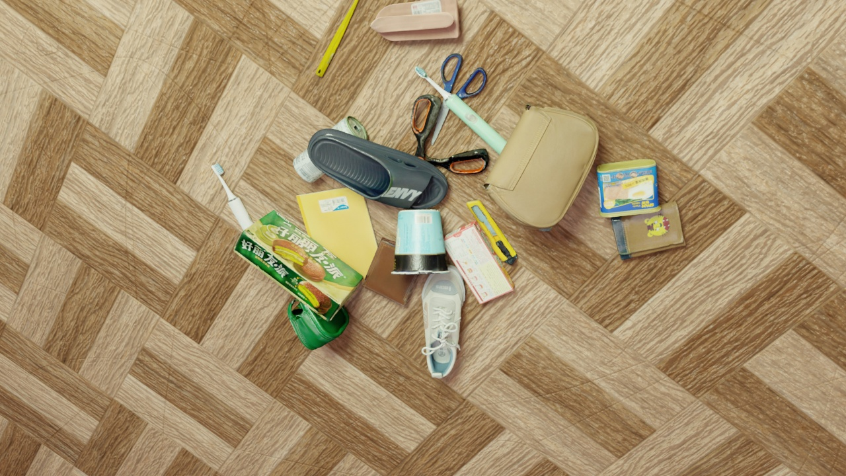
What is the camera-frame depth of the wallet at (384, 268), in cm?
122.4
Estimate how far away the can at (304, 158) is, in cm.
114.2
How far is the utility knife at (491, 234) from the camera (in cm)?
115.8
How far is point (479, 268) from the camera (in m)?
1.170
